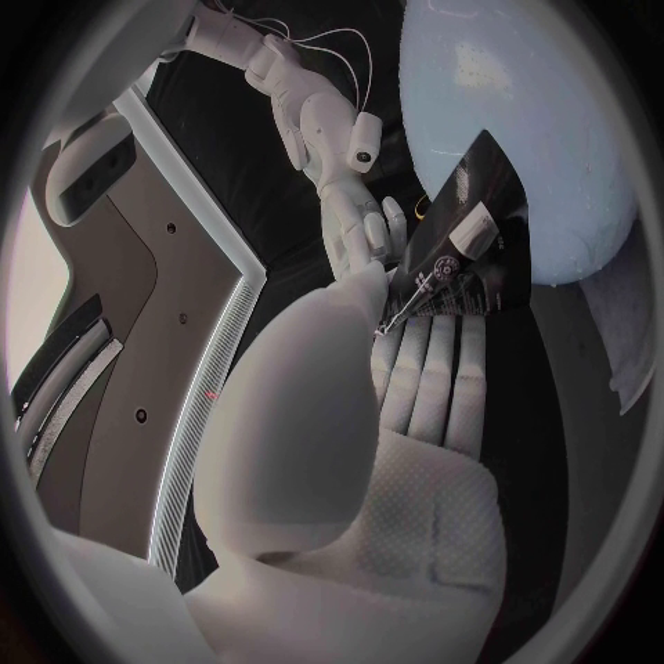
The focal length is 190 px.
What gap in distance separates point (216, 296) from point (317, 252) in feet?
2.692

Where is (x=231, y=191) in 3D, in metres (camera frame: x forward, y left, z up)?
(1.165, 0.796, 0.878)

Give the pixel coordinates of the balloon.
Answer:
(526, 125)

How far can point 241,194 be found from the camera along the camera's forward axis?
1176mm

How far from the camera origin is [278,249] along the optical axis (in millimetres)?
1505

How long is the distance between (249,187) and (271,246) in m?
0.453

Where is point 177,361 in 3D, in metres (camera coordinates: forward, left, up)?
(0.982, 1.044, -0.155)

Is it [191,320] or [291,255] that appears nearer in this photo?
[191,320]

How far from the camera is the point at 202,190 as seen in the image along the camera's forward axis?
1101 mm

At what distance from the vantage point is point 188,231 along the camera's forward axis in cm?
105.3

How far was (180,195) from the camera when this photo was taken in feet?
3.182

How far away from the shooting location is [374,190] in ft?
3.520

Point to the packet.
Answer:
(472,246)

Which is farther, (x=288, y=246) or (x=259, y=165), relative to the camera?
(x=288, y=246)

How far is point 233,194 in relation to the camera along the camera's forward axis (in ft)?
3.866

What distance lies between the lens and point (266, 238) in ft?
4.738

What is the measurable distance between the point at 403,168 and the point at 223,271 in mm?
1418

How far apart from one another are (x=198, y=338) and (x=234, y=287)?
446 millimetres

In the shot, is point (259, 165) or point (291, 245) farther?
point (291, 245)
